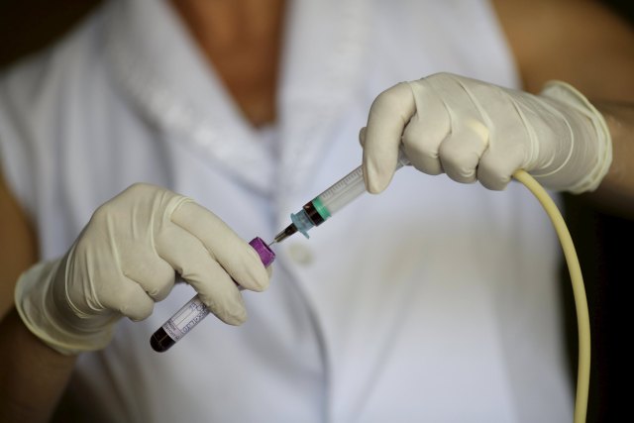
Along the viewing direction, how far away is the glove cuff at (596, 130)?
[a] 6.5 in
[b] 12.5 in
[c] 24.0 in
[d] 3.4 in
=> c
